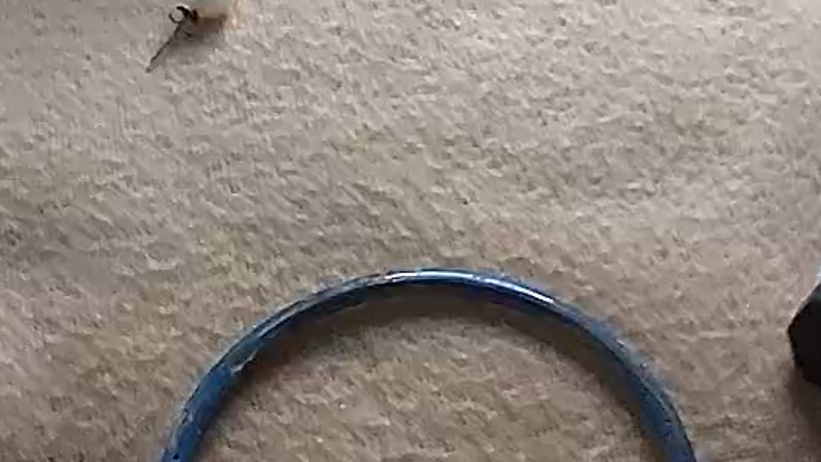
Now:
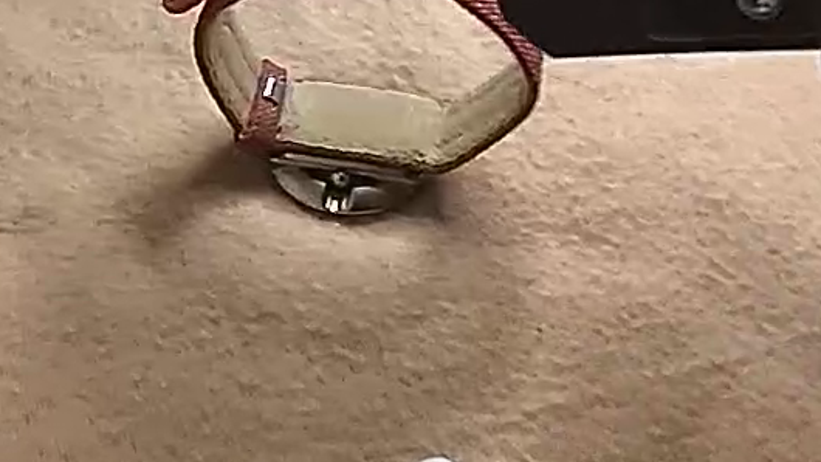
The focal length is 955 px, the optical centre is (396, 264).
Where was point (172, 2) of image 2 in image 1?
out of view
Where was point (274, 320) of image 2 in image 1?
out of view
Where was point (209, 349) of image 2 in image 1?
out of view
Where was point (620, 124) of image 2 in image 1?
out of view
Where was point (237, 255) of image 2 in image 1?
out of view
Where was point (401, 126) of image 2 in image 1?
out of view
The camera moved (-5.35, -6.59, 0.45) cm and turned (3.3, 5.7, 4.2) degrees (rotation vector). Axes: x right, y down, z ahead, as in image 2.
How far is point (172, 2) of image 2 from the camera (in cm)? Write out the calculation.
In image 1: out of view, so can't triangulate
Depth ≈ 14.9 cm
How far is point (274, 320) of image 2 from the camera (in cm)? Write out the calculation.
In image 1: out of view, so can't triangulate
Depth ≈ 15.6 cm
